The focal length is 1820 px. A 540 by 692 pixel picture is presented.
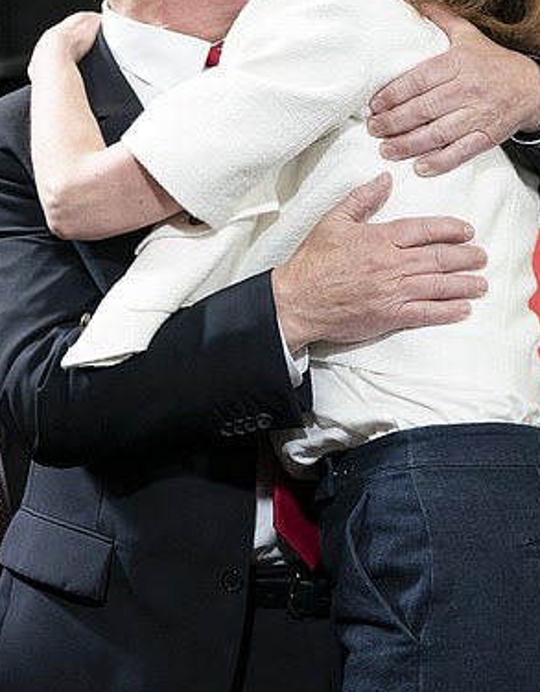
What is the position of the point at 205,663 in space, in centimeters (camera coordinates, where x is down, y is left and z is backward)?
(33, 7, -188)

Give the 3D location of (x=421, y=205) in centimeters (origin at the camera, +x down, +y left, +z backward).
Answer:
(-14, -15, -182)

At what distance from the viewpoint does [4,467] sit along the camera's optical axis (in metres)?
2.76

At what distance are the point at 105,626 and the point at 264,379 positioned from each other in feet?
1.06

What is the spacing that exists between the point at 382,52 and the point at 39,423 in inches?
19.8

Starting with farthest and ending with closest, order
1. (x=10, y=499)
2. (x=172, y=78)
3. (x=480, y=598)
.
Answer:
(x=10, y=499), (x=172, y=78), (x=480, y=598)

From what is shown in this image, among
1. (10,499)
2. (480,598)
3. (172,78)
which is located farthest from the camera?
(10,499)

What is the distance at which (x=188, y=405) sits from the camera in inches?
70.3

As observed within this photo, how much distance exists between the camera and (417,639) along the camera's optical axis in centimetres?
171

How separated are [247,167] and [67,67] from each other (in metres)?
0.37

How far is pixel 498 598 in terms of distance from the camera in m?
1.70

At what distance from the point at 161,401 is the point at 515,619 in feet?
1.31

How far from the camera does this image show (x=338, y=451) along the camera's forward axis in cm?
185

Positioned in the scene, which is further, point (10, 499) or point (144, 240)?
point (10, 499)

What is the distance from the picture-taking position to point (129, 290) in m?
1.81

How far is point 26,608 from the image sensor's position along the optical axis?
6.31ft

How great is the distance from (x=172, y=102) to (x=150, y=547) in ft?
1.51

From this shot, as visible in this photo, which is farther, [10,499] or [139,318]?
[10,499]

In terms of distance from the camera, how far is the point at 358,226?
1796mm

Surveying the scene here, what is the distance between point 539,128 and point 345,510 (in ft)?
1.50

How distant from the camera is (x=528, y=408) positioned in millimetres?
1808

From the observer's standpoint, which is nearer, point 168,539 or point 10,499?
point 168,539

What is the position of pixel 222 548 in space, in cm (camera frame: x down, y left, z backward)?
(21, 5, -190)
